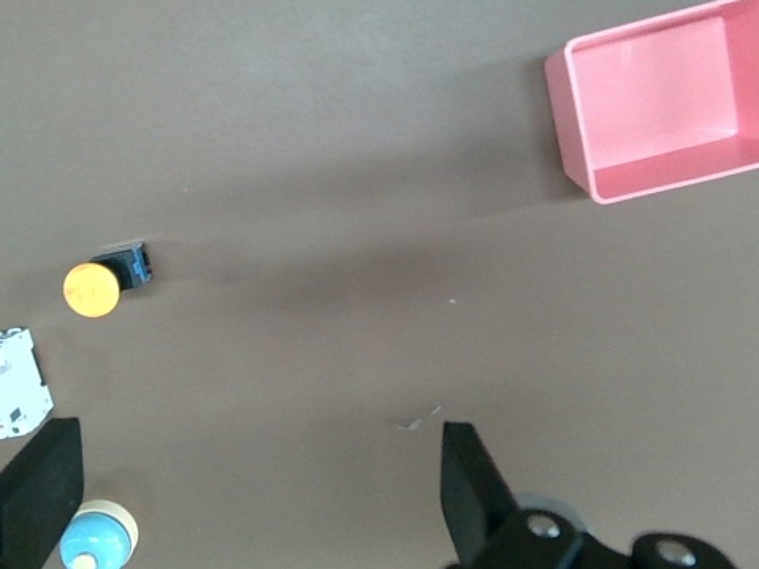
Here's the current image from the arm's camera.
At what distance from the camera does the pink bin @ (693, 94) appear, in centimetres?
44.7 cm.
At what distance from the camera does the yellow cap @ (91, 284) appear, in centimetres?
42.4 cm.
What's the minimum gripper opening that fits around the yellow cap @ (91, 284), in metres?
0.039 m.
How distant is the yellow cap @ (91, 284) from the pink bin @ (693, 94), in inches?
17.9 in.
